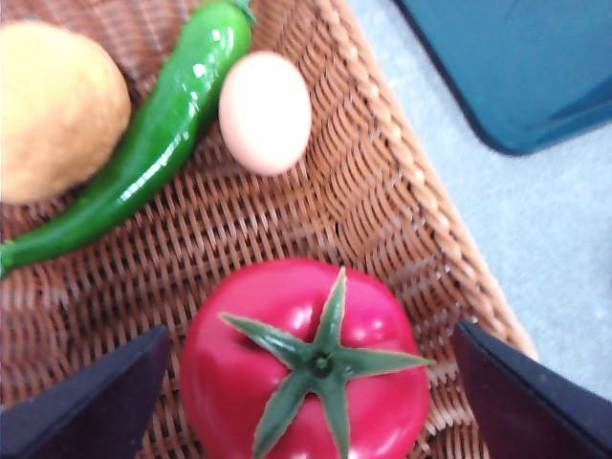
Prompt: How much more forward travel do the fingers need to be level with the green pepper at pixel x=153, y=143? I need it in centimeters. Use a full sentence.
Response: Counting only the direction the gripper points, the green pepper at pixel x=153, y=143 is ahead of the jaw tips by 9.8 centimeters.

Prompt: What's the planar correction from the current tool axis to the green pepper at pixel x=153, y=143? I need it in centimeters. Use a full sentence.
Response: The in-plane displacement from the gripper axis to the green pepper at pixel x=153, y=143 amounts to 7.5 centimeters left and 3.8 centimeters up.

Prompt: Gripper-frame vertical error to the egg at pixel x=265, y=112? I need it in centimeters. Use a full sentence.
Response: The TCP, moving up or down in the gripper's own frame to center on the egg at pixel x=265, y=112, needs to go 5.2 centimeters up.

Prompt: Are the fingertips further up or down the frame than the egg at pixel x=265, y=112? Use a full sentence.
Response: The fingertips are further down in the frame.

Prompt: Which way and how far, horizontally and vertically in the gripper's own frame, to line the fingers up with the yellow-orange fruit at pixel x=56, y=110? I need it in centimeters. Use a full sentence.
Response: The sideways and vertical offset from the gripper's axis to the yellow-orange fruit at pixel x=56, y=110 is 9.8 centimeters left and 5.6 centimeters up.

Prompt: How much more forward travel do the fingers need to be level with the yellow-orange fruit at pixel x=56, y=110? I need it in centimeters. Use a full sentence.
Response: Counting only the direction the gripper points, the yellow-orange fruit at pixel x=56, y=110 is ahead of the jaw tips by 6.6 centimeters.

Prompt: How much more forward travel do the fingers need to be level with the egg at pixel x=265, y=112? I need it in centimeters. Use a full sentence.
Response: Counting only the direction the gripper points, the egg at pixel x=265, y=112 is ahead of the jaw tips by 9.7 centimeters.

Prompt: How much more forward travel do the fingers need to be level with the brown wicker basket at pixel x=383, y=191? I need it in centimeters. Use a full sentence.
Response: Counting only the direction the gripper points, the brown wicker basket at pixel x=383, y=191 is ahead of the jaw tips by 7.5 centimeters.

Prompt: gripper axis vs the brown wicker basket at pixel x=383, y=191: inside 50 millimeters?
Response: Yes

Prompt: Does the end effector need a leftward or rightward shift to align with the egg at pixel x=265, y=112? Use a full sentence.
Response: Horizontally, the egg at pixel x=265, y=112 is offset from the gripper to the left.

